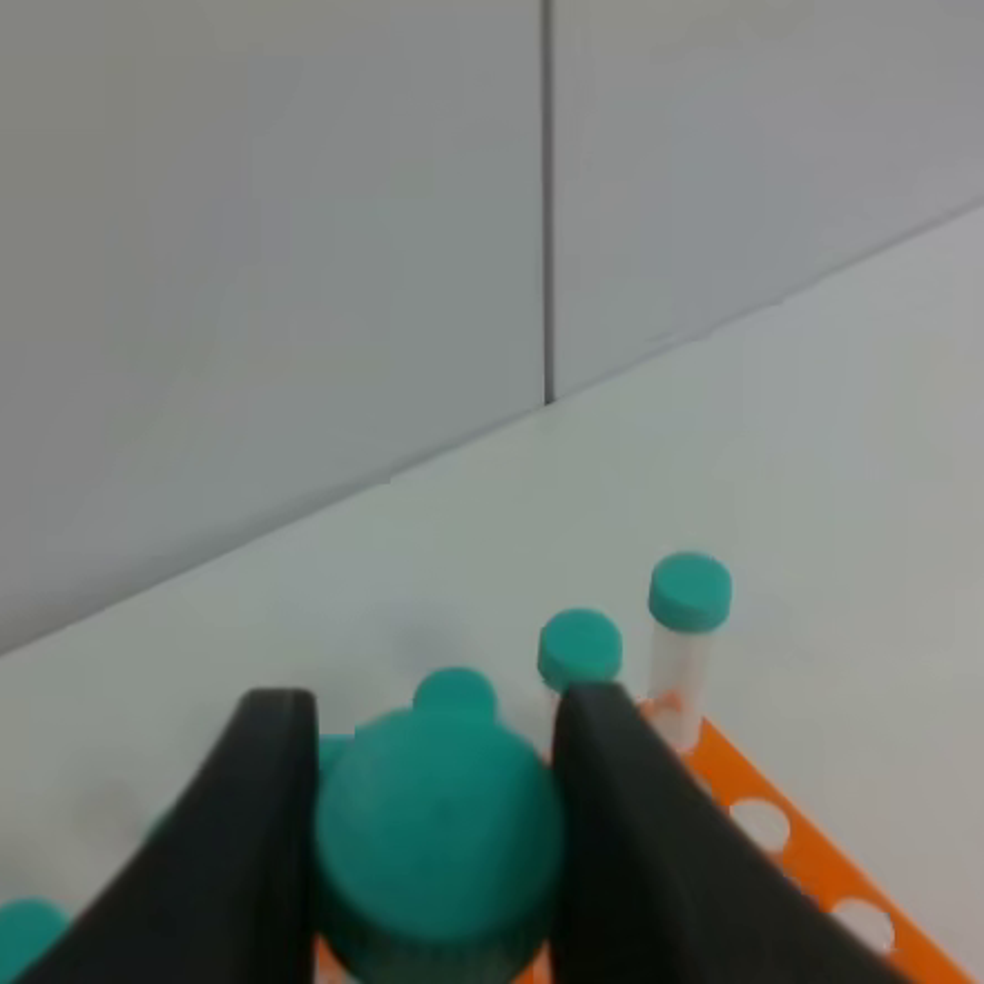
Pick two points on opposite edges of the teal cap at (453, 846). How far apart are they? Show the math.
Actual size ≈ 2.0 cm
Edge pixels: (315, 846), (563, 846)
Apparent size = 563 − 315 = 248 px
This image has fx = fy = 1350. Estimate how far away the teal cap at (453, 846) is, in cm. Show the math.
Distance from the camera = focal length × actual size / apparent size = 1350 × 2.0 / 248 = 10.9 cm
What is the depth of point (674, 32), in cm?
56.8
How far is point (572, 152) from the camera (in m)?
0.564
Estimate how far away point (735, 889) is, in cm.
8.7
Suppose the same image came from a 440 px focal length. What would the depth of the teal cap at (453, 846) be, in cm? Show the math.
Distance from the camera = focal length × actual size / apparent size = 440 × 2.0 / 248 = 3.5 cm
